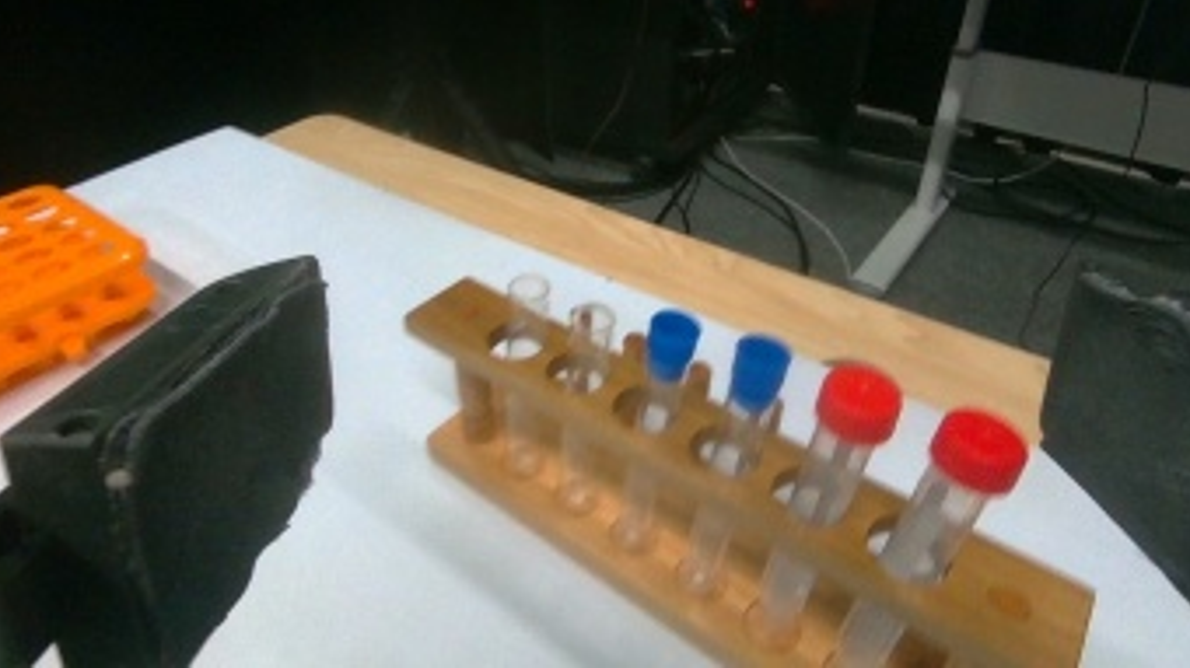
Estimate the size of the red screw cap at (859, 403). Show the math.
True span ~ 2.0 cm
Edge pixels: (820, 392), (897, 414)
Apparent span = sqrt((897 - 820)**2 + (414 - 392)**2) = 80 px
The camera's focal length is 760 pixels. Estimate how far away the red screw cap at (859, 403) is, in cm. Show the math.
Distance from the camera = focal length * true span / apparent span = 760 * 2.0 / 80 = 19.0 cm
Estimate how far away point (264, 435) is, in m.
0.074
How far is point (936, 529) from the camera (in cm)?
19.6
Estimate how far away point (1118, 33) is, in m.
1.574
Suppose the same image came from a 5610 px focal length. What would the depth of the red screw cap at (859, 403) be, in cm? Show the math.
Distance from the camera = focal length * true span / apparent span = 5610 * 2.0 / 80 = 140.2 cm
